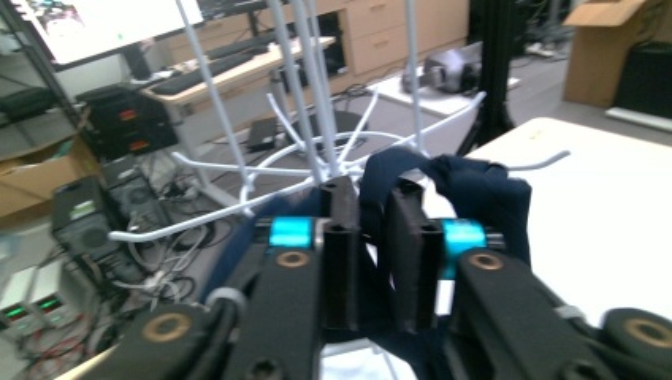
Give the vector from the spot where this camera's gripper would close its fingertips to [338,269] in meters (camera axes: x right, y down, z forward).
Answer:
(-0.009, 0.011, -0.033)

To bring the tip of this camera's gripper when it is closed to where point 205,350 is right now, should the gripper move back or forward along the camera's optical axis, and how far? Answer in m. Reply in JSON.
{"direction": "back", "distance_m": 0.061}

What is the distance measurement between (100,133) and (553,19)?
3770 millimetres

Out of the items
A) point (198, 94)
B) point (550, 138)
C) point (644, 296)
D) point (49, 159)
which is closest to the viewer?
point (644, 296)

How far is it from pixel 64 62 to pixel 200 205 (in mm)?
842

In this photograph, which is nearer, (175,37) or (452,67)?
(175,37)

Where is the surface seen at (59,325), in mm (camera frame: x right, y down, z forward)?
(-1036, 507, 1277)

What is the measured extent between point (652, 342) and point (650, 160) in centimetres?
60.2

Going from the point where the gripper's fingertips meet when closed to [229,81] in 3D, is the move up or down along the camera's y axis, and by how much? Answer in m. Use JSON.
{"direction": "up", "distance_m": 0.411}

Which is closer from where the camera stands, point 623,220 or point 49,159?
point 623,220

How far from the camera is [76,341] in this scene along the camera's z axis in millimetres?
1231

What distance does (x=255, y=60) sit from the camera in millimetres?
1422

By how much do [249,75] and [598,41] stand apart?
179.1 centimetres

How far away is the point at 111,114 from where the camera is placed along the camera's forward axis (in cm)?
226.4

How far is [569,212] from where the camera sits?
1.347 ft

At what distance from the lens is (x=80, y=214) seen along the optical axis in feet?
3.949

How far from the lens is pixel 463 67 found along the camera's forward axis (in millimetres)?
2279

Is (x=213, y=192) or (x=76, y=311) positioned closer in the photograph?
(x=76, y=311)

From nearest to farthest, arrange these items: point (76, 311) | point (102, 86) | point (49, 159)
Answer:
point (76, 311) → point (49, 159) → point (102, 86)

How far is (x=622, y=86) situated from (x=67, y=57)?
2.508 meters

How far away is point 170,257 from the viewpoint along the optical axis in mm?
1509

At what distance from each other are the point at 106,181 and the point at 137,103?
1.082 m

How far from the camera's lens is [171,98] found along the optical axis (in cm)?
117.2

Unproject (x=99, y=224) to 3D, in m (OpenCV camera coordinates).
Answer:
(-0.845, 0.121, 1.216)

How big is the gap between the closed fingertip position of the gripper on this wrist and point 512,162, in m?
0.500

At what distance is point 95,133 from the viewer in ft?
7.443

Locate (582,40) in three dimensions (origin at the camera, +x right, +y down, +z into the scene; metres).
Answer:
(1.329, -0.810, 1.842)
